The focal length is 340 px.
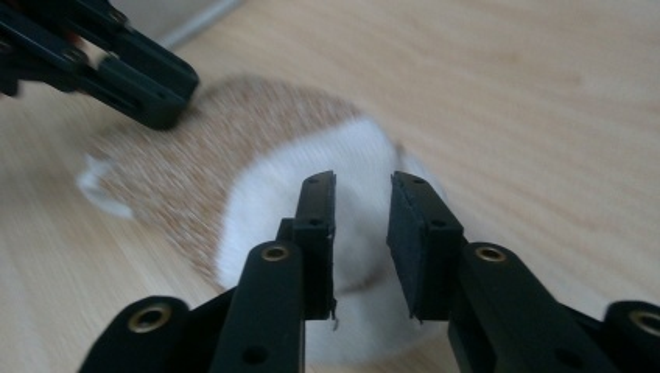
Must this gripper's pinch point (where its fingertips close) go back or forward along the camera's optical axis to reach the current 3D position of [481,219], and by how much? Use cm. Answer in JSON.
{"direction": "forward", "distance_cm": 6.3}

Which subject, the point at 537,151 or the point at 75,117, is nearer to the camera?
the point at 537,151

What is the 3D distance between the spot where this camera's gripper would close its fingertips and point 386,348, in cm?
5.4

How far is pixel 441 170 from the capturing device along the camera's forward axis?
0.638 feet

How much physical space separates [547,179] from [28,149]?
0.365 m

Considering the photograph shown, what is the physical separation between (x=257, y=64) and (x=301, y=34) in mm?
47

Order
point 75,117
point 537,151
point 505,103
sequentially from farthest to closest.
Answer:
point 75,117, point 505,103, point 537,151

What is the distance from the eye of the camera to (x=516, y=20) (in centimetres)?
25.4

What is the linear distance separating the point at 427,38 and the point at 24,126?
340 mm

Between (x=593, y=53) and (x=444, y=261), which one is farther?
(x=593, y=53)

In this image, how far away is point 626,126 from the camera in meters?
0.190

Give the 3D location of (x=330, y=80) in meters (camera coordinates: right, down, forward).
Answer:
(0.001, -0.079, 0.252)

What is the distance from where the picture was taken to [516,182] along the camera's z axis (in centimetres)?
18.3

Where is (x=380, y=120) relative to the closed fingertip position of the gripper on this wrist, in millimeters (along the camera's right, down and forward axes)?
(25, -50, 110)

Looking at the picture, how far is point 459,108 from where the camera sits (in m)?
0.217

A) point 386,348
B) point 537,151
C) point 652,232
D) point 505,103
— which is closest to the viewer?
point 386,348

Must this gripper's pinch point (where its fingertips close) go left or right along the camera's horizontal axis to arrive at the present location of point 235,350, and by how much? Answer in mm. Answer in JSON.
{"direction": "left", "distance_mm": 22}

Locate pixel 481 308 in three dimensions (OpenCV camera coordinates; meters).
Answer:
(0.026, 0.021, 0.057)

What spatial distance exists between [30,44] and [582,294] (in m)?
0.263

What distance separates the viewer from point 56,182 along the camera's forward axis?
24.0 cm

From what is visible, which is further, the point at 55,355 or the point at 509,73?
the point at 509,73

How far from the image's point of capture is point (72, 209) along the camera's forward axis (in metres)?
0.225

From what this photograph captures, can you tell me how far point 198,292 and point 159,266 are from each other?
0.104 ft

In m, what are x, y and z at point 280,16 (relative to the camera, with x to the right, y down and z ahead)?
(-0.045, -0.157, 0.311)

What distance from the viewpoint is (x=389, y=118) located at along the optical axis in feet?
0.727

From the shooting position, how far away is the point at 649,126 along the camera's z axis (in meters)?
0.188

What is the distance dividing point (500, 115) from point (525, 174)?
0.146 feet
